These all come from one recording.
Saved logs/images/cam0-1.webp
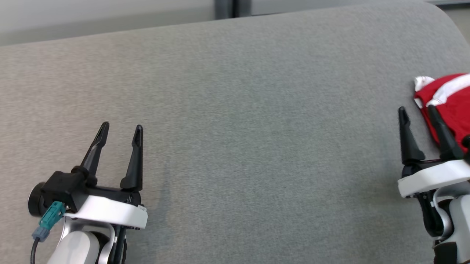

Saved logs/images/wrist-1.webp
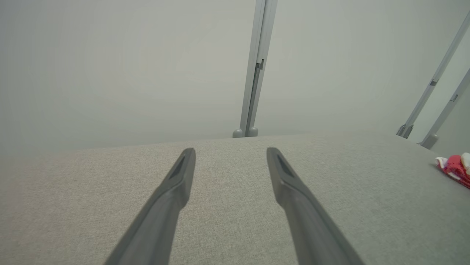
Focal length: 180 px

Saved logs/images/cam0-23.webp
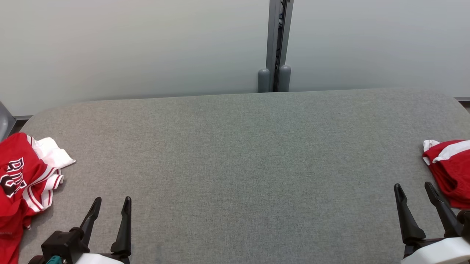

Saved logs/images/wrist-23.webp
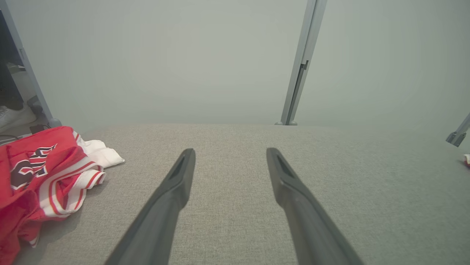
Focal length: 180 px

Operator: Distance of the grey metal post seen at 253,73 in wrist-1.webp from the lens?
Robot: I'd say 63.6 cm.
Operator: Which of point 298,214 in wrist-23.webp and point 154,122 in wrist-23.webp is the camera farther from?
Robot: Point 154,122 in wrist-23.webp is more distant.
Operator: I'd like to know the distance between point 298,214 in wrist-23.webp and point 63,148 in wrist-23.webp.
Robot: The distance is about 30.5 cm.
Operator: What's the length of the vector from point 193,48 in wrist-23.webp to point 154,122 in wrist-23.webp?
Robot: I'd say 35.1 cm.
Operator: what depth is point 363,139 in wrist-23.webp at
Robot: Around 46.1 cm.
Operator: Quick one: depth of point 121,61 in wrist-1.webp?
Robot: It's roughly 50.0 cm from the lens.
